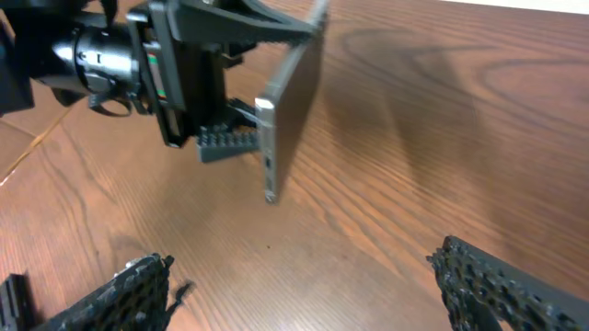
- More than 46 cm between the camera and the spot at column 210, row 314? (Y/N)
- N
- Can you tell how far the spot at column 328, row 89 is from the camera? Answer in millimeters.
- Estimated at 425 mm.
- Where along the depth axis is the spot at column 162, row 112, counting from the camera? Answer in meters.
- It's roughly 0.21 m from the lens.
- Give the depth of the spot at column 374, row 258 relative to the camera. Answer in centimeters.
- Around 30 cm.
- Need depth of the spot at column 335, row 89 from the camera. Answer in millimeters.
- It's about 419 mm away.
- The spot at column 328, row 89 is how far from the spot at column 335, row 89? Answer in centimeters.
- It comes to 1 cm.
